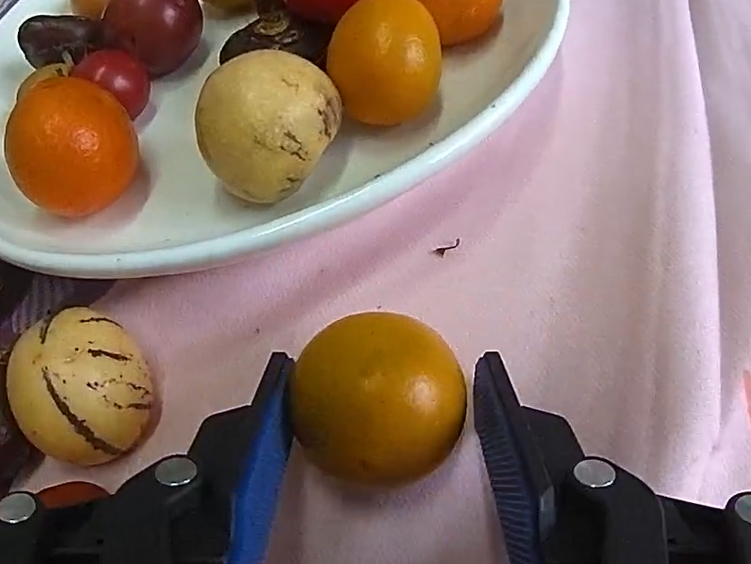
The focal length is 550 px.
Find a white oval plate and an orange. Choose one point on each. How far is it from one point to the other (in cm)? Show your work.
White oval plate: pixel (177, 222), depth ≈ 15.8 cm
Orange: pixel (376, 385), depth ≈ 10.2 cm
Difference in the image plane ≈ 6.9 cm
Depth difference = 15.8 - 10.2 = 5.6 cm
Distance = √(difference in the image plane² + depth difference²) = √(6.9² + 5.6²) = 8.9 cm
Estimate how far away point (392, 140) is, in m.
0.17
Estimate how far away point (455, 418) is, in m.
0.11
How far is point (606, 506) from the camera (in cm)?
6.8
